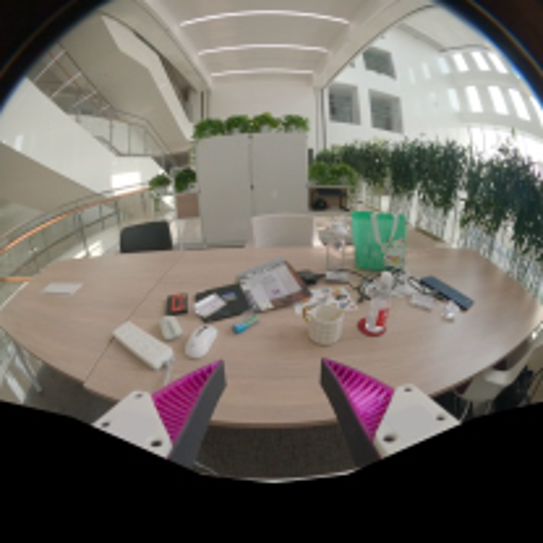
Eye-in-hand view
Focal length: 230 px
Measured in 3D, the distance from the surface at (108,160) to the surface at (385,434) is 4900 mm.
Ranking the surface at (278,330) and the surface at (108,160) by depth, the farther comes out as the surface at (108,160).
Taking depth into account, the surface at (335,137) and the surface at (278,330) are 6958 mm apart.
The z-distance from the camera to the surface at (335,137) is 5820 mm.
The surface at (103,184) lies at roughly 3054 mm from the camera.
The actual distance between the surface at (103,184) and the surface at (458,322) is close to 4815 mm.
